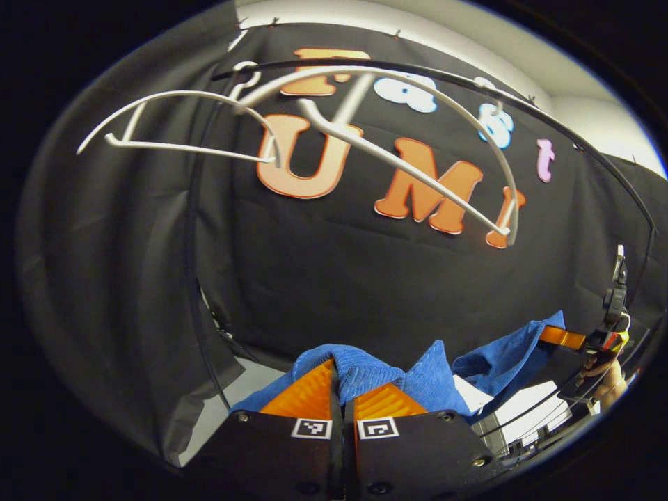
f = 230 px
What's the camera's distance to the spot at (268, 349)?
The spot at (268, 349) sits about 964 millimetres away.

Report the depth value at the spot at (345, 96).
It's roughly 528 millimetres from the lens.

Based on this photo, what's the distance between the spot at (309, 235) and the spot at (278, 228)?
Roughly 106 millimetres.

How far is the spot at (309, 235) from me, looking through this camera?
It's roughly 727 millimetres from the lens.

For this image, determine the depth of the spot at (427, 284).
Close to 793 millimetres.

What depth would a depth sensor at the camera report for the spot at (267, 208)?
Depth: 695 millimetres.

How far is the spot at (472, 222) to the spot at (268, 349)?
Around 1095 millimetres.

